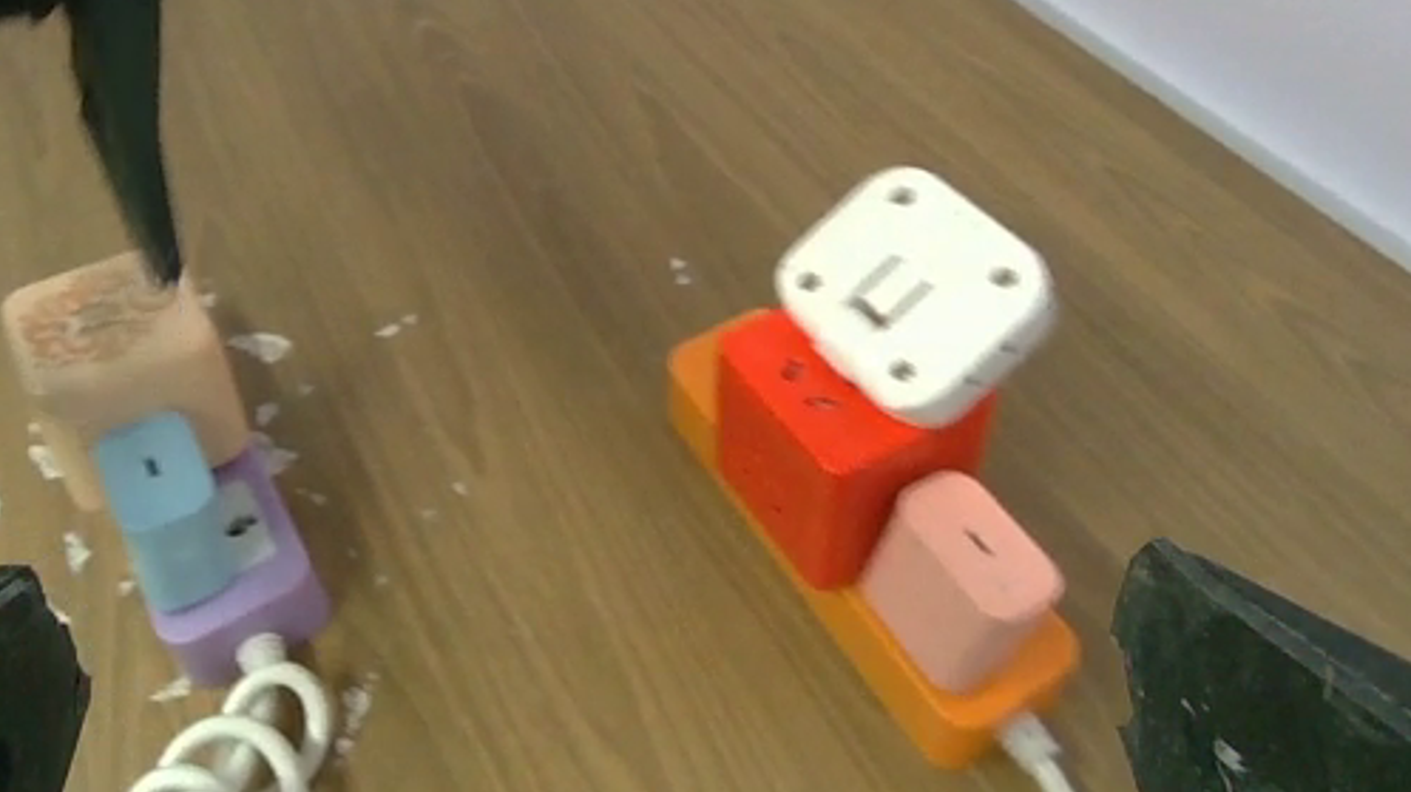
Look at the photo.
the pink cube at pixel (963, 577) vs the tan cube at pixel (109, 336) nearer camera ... pink cube
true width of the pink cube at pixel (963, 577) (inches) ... 2
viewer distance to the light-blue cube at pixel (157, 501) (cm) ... 32
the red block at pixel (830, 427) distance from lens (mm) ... 299
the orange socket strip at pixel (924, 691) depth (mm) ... 309
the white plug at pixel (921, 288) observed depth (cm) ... 30
